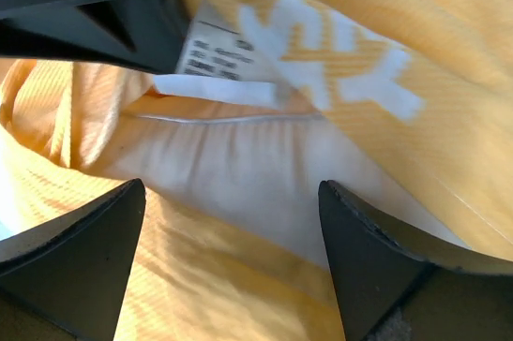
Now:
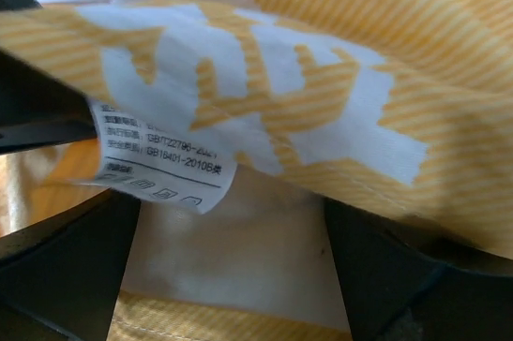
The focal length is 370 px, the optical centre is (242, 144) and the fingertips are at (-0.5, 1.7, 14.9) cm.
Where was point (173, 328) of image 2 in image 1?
[196, 233]
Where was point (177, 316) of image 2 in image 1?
[203, 225]
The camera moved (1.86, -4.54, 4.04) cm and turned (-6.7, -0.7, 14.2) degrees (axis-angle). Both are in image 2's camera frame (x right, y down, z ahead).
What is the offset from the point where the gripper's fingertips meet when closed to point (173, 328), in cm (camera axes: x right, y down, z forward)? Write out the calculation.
Match in image 1: (196, 233)
Lens distortion: small
With the camera's turn undone = (196, 233) rotated by (6.7, 0.7, -14.2) degrees = (219, 196)
Parallax in y = 196 - 328 = -132 px
Pixels from centre = 196 - 144 = 52 px
Depth = (focal length · move down - pixels from centre · move ahead) / parallax = (370 · (-4.54) - 52 · 4.04) / (-132) = (-1679.8 - 210.08) / (-132) = -1889.88 / (-132) = 14.3 cm
Right of the camera = (x - centre x) · depth / focal length = (173 - 242) · 14.3 / 370 = -2.7 cm
Down from the camera = (y - centre y) · depth / focal length = (328 - 144) · 14.3 / 370 = 7.1 cm
From the fingertips = (right, down, depth) - fingertips = (-2.7, 7.1, 14.3) - (-0.5, 1.7, 14.9) = (-2.2, 5.4, -0.6) cm
Between the fingers? no
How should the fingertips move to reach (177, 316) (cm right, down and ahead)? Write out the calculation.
Match in image 1: (203, 225)
Lens distortion: small
With the camera's turn undone = (203, 225) rotated by (6.7, 0.7, -14.2) degrees = (224, 187)
Parallax in y = 187 - 316 = -129 px
Pixels from centre = 187 - 144 = 43 px
Depth = (focal length · move down - pixels from centre · move ahead) / parallax = (370 · (-4.54) - 43 · 4.04) / (-129) = (-1679.8 - 173.72) / (-129) = -1853.52 / (-129) = 14.4 cm
Right of the camera = (x - centre x) · depth / focal length = (177 - 242) · 14.4 / 370 = -2.5 cm
Down from the camera = (y - centre y) · depth / focal length = (316 - 144) · 14.4 / 370 = 6.7 cm
From the fingertips = (right, down, depth) - fingertips = (-2.5, 6.7, 14.4) - (-0.5, 1.7, 14.9) = (-2.0, 5.0, -0.5) cm
Between the fingers? no
